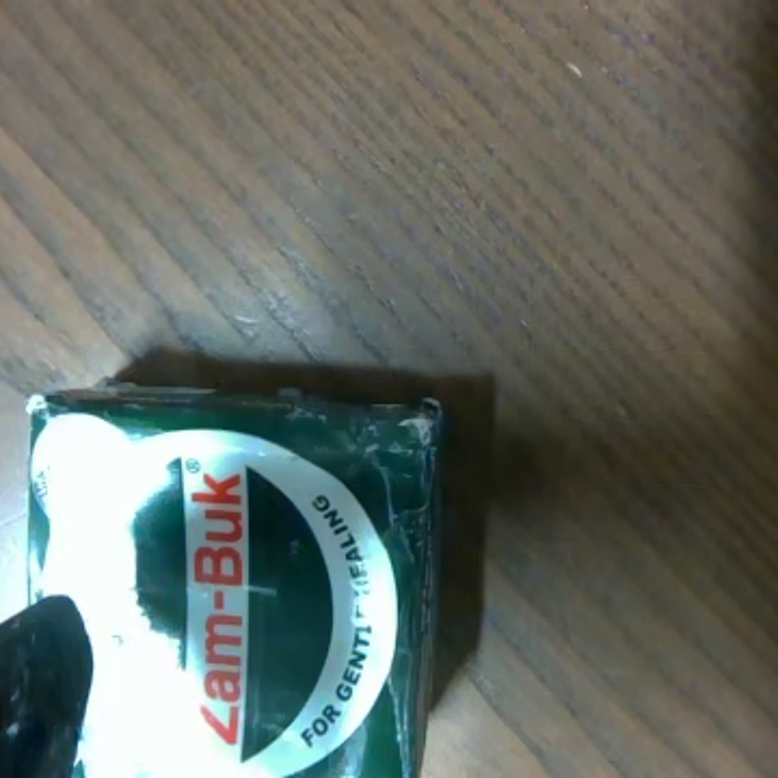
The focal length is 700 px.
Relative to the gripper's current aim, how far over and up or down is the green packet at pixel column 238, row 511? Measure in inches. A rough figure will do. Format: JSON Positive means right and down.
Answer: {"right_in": -1, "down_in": 0}
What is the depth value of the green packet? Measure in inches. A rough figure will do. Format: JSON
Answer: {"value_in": 4}
